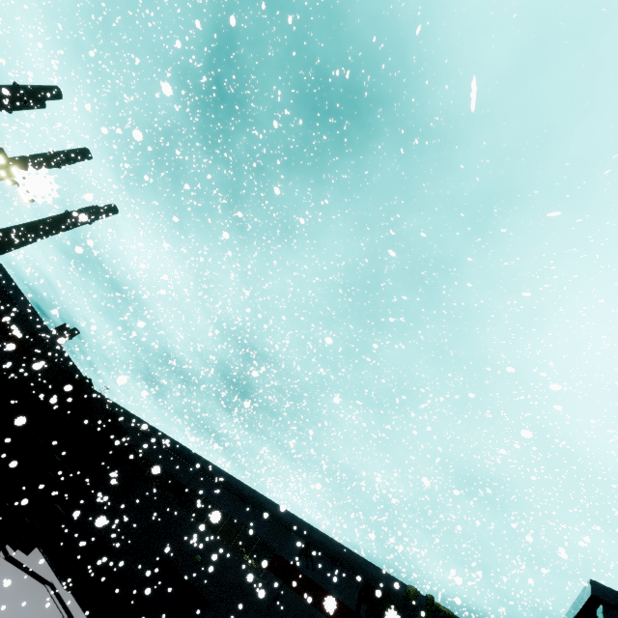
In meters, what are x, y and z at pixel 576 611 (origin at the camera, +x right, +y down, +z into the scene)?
(15.01, 16.96, 17.31)

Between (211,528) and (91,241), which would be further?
(211,528)

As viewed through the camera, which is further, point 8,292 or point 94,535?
point 8,292

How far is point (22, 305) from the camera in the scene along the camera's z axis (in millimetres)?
32031

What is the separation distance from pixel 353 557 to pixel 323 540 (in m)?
2.13

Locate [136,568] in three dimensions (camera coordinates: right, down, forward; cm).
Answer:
(-1171, 1762, 2100)

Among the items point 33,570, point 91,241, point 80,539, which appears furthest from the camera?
point 80,539

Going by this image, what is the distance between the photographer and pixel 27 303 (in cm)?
3234

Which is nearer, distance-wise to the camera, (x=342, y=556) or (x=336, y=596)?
(x=336, y=596)

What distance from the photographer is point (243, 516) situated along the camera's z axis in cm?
2266

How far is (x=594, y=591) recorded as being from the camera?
1591cm

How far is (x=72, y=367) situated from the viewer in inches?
1442

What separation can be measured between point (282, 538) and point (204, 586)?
538 centimetres

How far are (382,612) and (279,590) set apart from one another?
6.04m

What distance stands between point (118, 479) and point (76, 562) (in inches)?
237

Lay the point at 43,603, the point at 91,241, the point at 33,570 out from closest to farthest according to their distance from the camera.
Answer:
the point at 91,241
the point at 43,603
the point at 33,570

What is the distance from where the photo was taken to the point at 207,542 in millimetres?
21594

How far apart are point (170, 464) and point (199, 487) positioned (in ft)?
13.6

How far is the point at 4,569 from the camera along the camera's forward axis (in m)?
15.8

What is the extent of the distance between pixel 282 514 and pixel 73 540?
16460 mm

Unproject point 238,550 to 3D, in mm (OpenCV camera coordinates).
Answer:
(-4737, 16366, 20906)

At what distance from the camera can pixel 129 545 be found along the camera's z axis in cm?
2214

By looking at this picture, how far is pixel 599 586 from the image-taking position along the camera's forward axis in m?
16.0
